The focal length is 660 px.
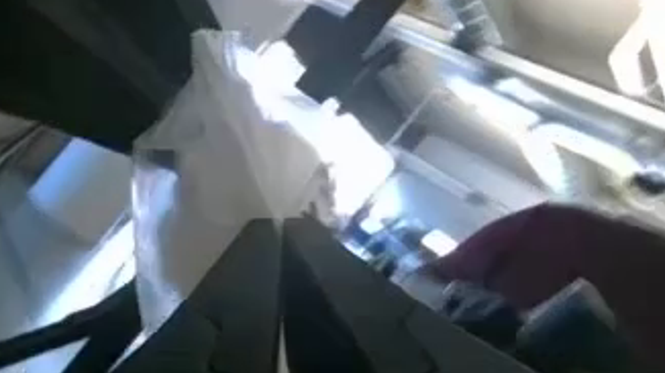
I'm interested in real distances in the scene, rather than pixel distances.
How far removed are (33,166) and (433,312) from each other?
18.002 ft

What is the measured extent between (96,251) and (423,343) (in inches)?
199.50

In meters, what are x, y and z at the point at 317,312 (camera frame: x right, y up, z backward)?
(-0.002, -0.015, -0.080)

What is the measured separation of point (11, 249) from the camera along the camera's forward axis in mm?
3637

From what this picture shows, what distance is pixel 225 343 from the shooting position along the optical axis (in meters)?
0.07

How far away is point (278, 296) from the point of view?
0.08 m

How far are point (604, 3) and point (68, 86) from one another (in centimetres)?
366.4

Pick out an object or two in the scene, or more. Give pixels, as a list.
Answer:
- white packet [256, 202]

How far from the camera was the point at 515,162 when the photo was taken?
17.254 ft

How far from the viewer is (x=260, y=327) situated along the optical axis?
69 millimetres

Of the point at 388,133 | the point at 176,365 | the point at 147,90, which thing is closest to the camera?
the point at 176,365

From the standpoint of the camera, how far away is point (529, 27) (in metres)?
4.03

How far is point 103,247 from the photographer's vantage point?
4.91 metres

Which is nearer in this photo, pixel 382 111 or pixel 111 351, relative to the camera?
pixel 111 351

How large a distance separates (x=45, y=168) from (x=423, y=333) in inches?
213.27

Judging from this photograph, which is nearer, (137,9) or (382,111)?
(137,9)

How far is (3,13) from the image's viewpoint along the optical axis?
0.458 ft

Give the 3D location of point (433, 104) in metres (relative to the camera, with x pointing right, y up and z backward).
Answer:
(0.776, 0.654, -5.384)
